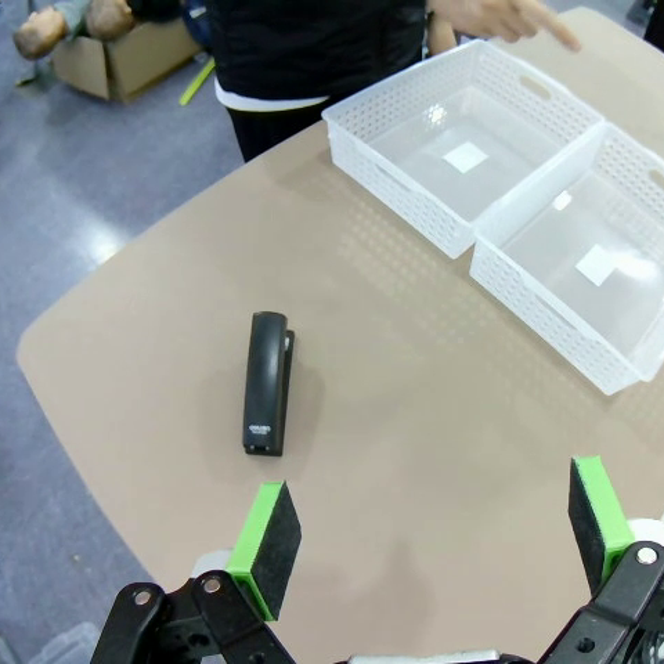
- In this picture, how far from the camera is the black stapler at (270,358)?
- Depth: 40.1 centimetres.
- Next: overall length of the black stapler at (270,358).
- Approximately 11.8 centimetres.
